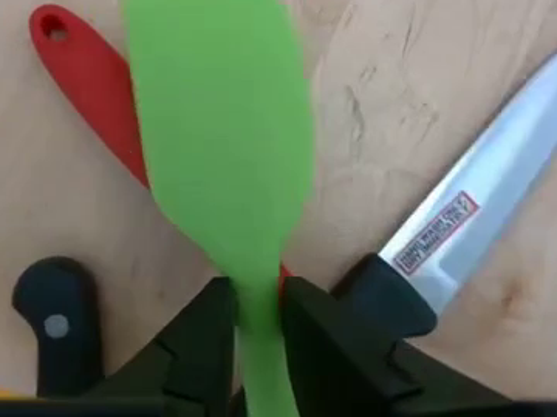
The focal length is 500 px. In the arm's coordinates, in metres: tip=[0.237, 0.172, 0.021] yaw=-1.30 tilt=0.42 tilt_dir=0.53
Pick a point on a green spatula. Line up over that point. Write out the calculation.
Green spatula: pixel (228, 162)
Where the gripper would land: (254, 297)
Error right in the picture: about -0.006 m
Error up in the picture: about 0.029 m
Picture right, in the arm's axes = (cos(yaw), sin(yaw)) = (cos(-1.30), sin(-1.30)) = (0.267, -0.964)
Picture up, in the arm's axes = (-sin(yaw), cos(yaw)) = (0.964, 0.267)
Move = error right * picture right + error up * picture up = -0.006 * (0.267, -0.964) + 0.029 * (0.964, 0.267) = (0.026, 0.014) m
Target = tip + move = (0.237, 0.172) + (0.026, 0.014) = (0.263, 0.186) m
Length of the move = sqrt(0.026^2 + 0.014^2) = 0.030 m
Already lined up (within 0.02 m)? 0.030 >= 0.02, so no
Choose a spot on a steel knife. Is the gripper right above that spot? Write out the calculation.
Steel knife: pixel (483, 186)
Where the gripper would land: (254, 297)
Error right in the picture: about 0.058 m
Error up in the picture: about 0.026 m
Picture right, in the arm's axes = (cos(yaw), sin(yaw)) = (cos(-1.30), sin(-1.30)) = (0.267, -0.964)
Picture up, in the arm's axes = (-sin(yaw), cos(yaw)) = (0.964, 0.267)
Move = error right * picture right + error up * picture up = 0.058 * (0.267, -0.964) + 0.026 * (0.964, 0.267) = (0.041, -0.049) m
Target = tip + move = (0.237, 0.172) + (0.041, -0.049) = (0.278, 0.123) m
Length of the move = sqrt(0.041^2 + (-0.049)^2) = 0.064 m
Lined up (within 0.02 m)? 0.064 >= 0.02, so no
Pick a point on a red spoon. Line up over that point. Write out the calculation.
Red spoon: pixel (88, 76)
Where the gripper would land: (254, 297)
Error right in the picture: about -0.042 m
Error up in the picture: about 0.053 m
Picture right, in the arm's axes = (cos(yaw), sin(yaw)) = (cos(-1.30), sin(-1.30)) = (0.267, -0.964)
Picture up, in the arm's axes = (-sin(yaw), cos(yaw)) = (0.964, 0.267)
Move = error right * picture right + error up * picture up = -0.042 * (0.267, -0.964) + 0.053 * (0.964, 0.267) = (0.040, 0.055) m
Target = tip + move = (0.237, 0.172) + (0.040, 0.055) = (0.277, 0.227) m
Length of the move = sqrt(0.040^2 + 0.055^2) = 0.068 m
Already lined up (within 0.02 m)? 0.068 >= 0.02, so no
